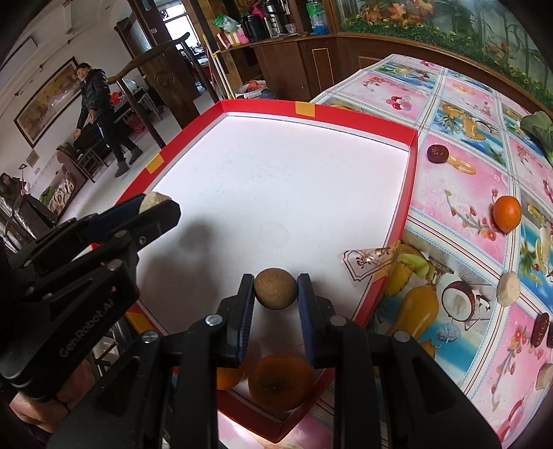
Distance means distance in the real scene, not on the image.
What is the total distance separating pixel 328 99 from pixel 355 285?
0.835 ft

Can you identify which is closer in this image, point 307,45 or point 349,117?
point 349,117

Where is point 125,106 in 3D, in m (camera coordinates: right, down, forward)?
(-2.381, -1.942, 2.366)

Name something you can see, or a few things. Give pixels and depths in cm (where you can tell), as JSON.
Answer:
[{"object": "crumpled clear wrapper", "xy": [366, 263]}, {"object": "round brown fruit", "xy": [275, 294], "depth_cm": 10.8}]

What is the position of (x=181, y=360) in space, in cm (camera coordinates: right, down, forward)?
(-3.1, 4.4, 5.6)

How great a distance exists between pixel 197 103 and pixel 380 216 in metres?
3.434

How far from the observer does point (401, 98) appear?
9.56 inches

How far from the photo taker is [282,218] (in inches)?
6.56

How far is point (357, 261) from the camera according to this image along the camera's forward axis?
4.45 inches

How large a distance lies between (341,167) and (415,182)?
0.074m

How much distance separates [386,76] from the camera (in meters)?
0.286

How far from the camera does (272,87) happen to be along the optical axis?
1.428 metres

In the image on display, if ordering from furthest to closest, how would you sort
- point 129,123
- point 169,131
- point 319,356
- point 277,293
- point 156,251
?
1. point 129,123
2. point 169,131
3. point 156,251
4. point 277,293
5. point 319,356

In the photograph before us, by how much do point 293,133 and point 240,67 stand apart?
1960 millimetres

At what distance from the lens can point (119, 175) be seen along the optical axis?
2202 mm

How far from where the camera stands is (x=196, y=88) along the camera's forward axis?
287.3 cm

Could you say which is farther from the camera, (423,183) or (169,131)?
(169,131)

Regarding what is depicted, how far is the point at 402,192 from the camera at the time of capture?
15.2 cm
